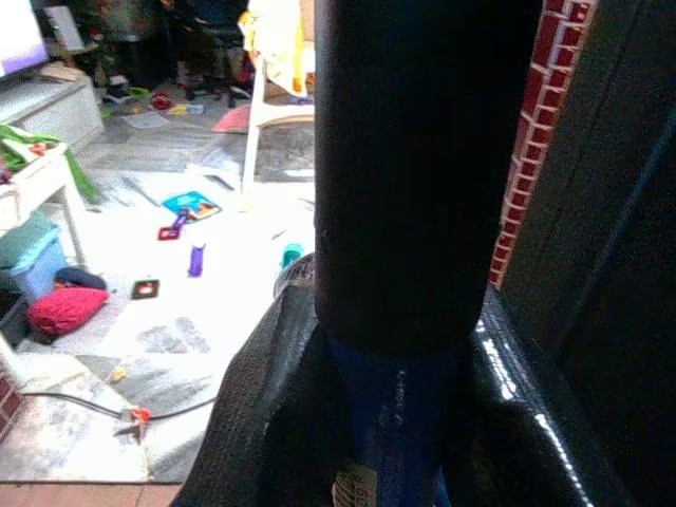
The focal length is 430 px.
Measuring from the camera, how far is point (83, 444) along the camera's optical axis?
887 mm

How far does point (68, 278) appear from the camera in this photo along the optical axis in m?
1.211

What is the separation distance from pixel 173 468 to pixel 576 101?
3.003ft

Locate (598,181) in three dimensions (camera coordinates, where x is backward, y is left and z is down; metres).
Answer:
(-0.465, -0.279, -0.072)

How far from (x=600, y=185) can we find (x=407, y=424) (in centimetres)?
49.5

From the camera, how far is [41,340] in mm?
1100

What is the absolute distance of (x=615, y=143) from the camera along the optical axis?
1.441 ft

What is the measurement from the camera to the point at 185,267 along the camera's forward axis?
1346 millimetres

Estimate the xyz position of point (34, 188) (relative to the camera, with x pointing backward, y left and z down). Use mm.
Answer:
(-1016, 718, -140)

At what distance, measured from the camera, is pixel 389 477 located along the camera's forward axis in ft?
0.232

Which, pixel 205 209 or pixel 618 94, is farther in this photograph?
pixel 205 209

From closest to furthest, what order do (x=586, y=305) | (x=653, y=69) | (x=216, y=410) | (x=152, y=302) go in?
(x=216, y=410), (x=653, y=69), (x=586, y=305), (x=152, y=302)

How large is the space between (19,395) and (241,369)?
1.148 metres

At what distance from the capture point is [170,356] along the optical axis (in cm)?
107.1

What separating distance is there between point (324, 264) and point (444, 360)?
0.072 feet

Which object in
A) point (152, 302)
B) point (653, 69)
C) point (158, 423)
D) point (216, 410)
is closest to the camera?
point (216, 410)

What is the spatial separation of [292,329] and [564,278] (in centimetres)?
56.5

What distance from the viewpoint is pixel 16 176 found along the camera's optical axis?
96.1 centimetres

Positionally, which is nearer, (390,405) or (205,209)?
(390,405)

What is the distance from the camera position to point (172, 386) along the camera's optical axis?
1.001 metres

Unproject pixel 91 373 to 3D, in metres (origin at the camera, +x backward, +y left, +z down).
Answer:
(-1.024, 0.589, 0.298)

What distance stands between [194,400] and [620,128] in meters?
0.936

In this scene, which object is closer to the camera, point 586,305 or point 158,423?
point 586,305
